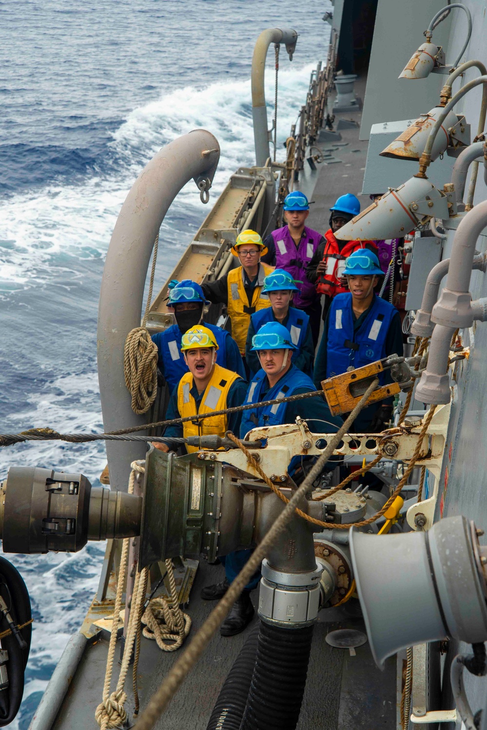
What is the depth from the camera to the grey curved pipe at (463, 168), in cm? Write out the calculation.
Edge pixels: (483, 142), (456, 200)
Physical span across the line of sight ≈ 22.0 cm
Span in the image = √((483 - 456)² + (200 - 142)²) = 64 px
Focal length ≈ 690 px
Depth = focal length · physical span / span in the image = 690 · 22.0 / 64 = 237.2 cm
